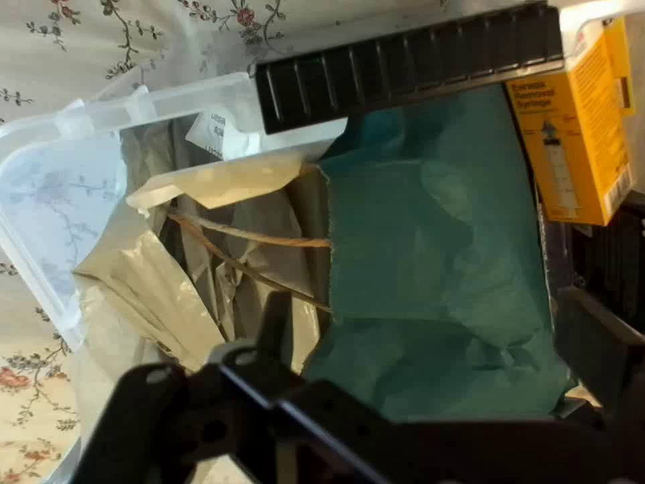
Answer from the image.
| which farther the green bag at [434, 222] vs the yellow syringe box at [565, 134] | yellow syringe box |
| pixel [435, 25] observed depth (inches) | 7.5 |
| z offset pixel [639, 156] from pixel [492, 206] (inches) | 3.7 |
